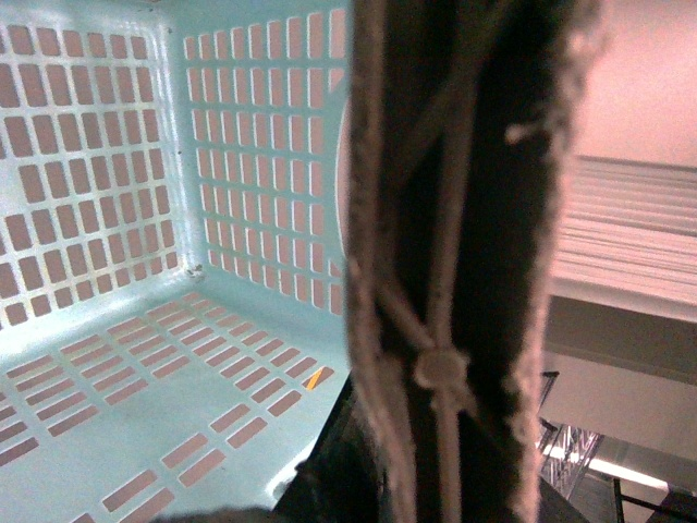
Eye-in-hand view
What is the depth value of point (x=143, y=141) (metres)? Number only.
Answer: 0.297
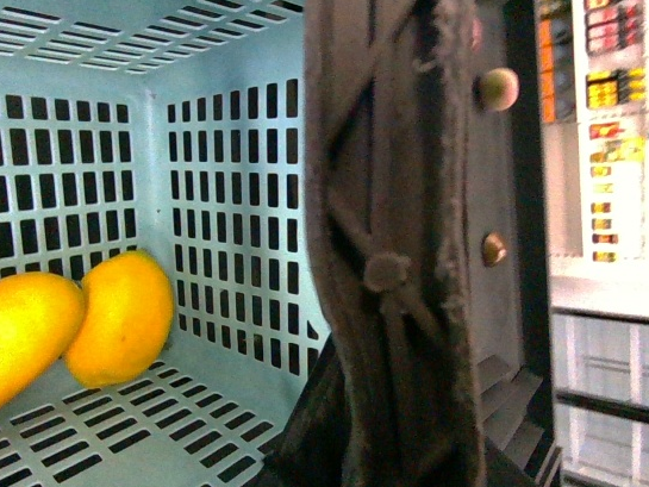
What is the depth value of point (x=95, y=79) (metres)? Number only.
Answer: 0.279
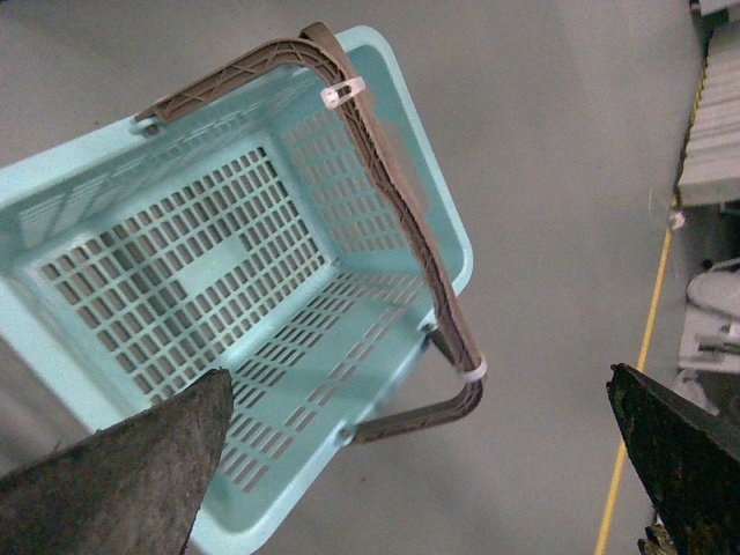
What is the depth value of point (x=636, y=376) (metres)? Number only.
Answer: 0.088
